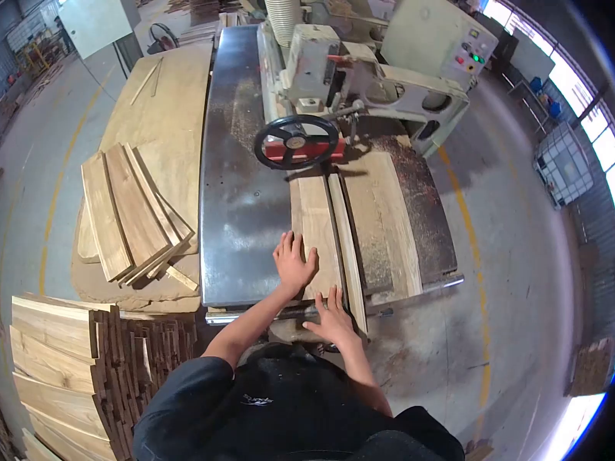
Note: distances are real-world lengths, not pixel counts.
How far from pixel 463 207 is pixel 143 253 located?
2491 mm

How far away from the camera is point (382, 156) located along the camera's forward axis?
0.837 metres

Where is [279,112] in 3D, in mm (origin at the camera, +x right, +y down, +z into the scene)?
(-80, -365, 660)

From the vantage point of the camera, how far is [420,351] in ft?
4.809

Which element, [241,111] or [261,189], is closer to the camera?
[261,189]

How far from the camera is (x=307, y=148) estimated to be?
72.8cm

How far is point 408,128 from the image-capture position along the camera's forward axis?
923 millimetres

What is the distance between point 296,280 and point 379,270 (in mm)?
277

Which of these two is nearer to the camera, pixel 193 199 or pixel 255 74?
pixel 193 199

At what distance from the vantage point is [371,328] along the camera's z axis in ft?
4.883

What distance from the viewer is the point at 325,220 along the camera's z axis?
713mm

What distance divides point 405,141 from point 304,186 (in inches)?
21.14

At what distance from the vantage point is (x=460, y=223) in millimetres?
1960

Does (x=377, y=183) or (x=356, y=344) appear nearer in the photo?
(x=356, y=344)

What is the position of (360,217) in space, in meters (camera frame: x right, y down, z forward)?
(0.175, -0.044, 0.771)

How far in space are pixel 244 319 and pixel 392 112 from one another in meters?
0.828

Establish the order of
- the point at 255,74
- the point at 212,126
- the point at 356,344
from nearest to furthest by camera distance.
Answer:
the point at 356,344 < the point at 212,126 < the point at 255,74

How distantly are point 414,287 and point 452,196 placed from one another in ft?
5.884

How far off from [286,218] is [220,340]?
43.0 centimetres

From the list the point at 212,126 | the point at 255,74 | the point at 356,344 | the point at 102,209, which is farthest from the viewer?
the point at 255,74

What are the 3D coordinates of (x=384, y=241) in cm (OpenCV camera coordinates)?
(25.0, 3.5, 74.3)

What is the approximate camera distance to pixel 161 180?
723mm

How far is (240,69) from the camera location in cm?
94.2
